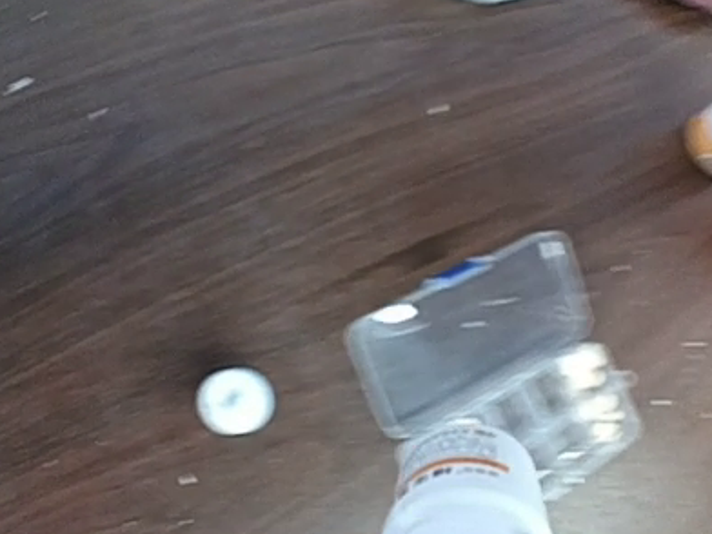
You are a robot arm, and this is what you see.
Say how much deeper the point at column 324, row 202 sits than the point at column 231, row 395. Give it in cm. About 8.0 cm.
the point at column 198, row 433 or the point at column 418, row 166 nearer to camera The point at column 198, row 433.
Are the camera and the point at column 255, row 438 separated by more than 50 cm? No.
